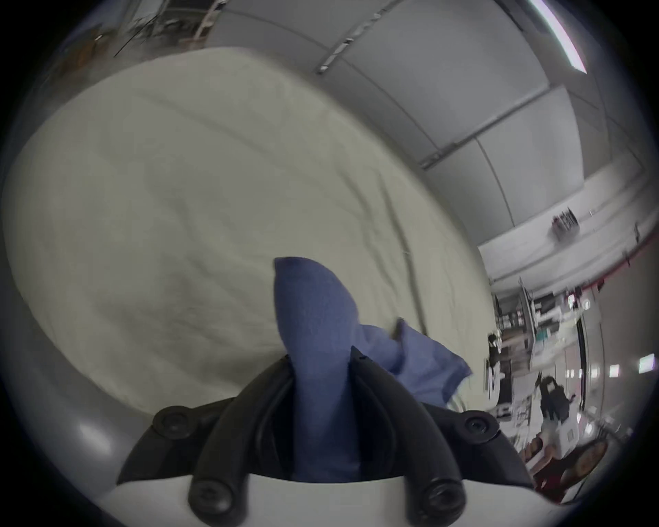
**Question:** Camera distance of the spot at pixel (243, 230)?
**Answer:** approximately 180 mm

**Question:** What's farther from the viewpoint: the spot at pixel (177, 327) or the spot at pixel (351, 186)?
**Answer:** the spot at pixel (351, 186)

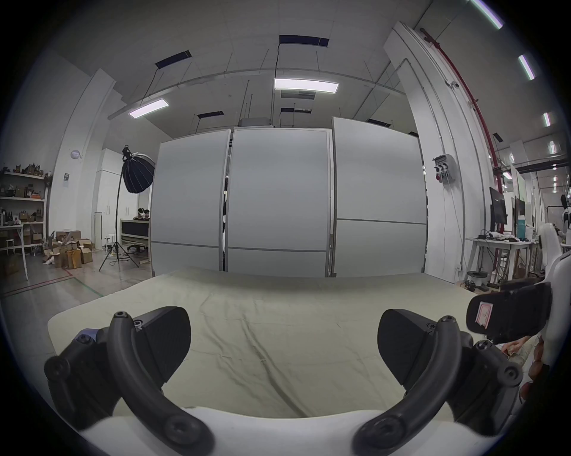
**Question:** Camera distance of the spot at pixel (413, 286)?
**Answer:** approximately 836 mm

